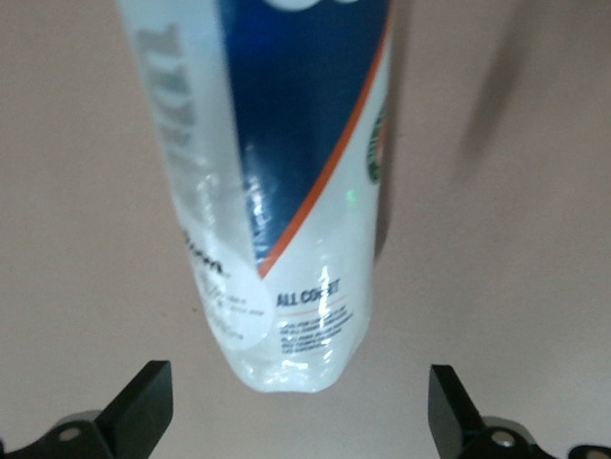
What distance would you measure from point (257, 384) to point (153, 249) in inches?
3.88

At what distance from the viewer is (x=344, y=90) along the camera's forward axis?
10.7cm

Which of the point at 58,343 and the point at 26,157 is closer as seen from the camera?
the point at 26,157

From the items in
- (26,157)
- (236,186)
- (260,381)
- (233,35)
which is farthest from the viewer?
(26,157)

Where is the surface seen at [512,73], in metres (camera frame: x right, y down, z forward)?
(0.079, -0.060, 0.162)

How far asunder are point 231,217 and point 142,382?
0.191 ft

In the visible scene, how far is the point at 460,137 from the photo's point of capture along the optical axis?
0.593 ft

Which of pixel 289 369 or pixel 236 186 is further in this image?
pixel 289 369

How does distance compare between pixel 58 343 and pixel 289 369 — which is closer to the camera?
pixel 289 369

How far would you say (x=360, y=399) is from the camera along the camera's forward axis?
32.5 cm

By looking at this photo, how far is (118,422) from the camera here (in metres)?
0.118

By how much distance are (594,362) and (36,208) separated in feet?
1.122

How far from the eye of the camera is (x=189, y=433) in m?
0.387

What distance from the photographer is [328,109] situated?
108mm

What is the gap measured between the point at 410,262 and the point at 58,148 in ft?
0.591

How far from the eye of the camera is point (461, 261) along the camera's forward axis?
8.90 inches

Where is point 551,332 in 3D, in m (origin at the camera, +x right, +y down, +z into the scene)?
(0.149, 0.062, 0.256)

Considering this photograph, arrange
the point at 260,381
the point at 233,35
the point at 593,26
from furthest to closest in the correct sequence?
the point at 260,381 > the point at 593,26 > the point at 233,35

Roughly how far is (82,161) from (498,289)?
0.223 meters

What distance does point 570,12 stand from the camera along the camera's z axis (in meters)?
0.146

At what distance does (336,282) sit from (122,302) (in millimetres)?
178

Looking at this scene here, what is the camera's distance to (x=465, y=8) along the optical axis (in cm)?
14.9

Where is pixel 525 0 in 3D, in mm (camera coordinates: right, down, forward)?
(76, -79, 145)
